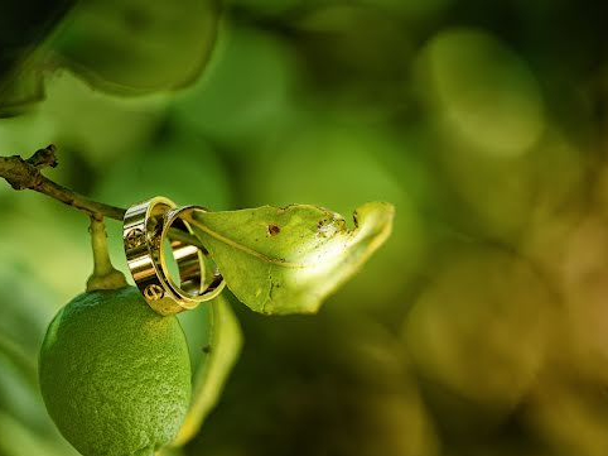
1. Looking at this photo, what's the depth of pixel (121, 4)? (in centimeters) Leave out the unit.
36.1
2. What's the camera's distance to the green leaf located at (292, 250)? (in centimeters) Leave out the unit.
26.1
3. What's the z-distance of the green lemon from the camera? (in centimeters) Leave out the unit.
26.5
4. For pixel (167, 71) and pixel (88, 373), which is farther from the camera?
pixel (167, 71)
